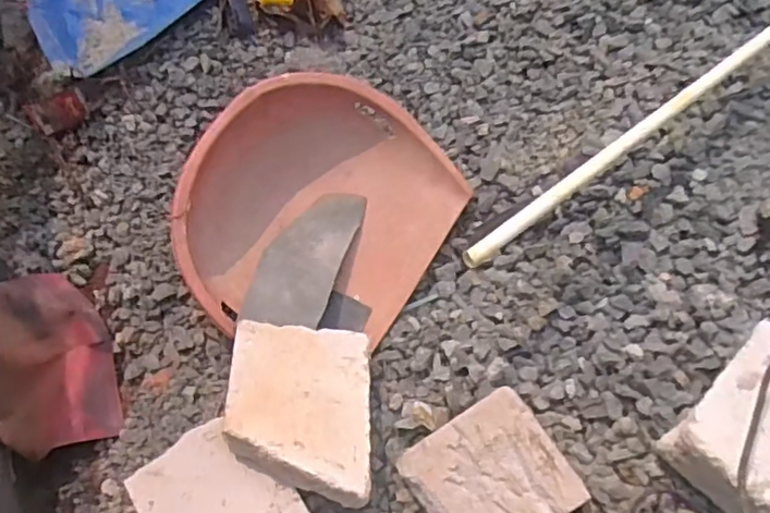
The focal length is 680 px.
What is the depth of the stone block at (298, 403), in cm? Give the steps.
Edges: (299, 326), (300, 489)
Physical size ≈ 22.7 cm
Size in pixels = √((300 - 299)² + (489 - 326)²) = 163 px
Distance from the camera = focal length × physical size / size in pixels = 680 × 22.7 / 163 = 94.7 cm
